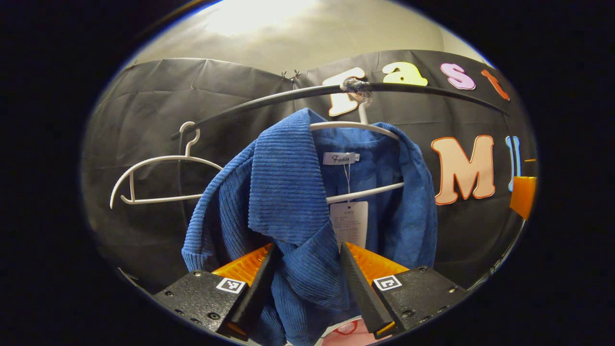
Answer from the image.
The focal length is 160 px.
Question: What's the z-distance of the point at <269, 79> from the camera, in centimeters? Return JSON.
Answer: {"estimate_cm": 83.3}

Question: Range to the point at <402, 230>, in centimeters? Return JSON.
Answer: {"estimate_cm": 18.0}

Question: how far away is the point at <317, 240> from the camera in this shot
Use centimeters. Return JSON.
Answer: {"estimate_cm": 10.3}

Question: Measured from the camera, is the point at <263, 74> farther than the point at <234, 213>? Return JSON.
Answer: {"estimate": true}

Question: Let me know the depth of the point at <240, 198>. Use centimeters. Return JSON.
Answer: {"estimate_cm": 10.6}

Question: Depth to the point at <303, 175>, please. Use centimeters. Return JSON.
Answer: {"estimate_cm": 10.8}

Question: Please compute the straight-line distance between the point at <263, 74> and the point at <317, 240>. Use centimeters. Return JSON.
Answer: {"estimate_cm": 111.8}

